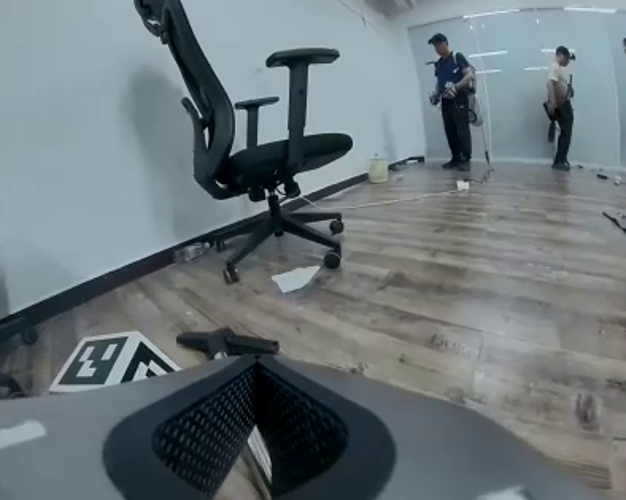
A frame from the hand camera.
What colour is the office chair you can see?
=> Black
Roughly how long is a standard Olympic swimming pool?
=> A standard Olympic swimming pool is 50 metres long.
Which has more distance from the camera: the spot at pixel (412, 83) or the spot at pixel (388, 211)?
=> the spot at pixel (412, 83)
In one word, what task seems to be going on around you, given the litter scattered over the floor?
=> Cleaning
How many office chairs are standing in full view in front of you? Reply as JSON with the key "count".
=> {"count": 1}
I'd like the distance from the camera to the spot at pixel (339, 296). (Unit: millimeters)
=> approx. 697 mm
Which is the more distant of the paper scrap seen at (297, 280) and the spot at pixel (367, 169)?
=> the spot at pixel (367, 169)
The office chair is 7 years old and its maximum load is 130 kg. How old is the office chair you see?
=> The office chair is 7 years old.
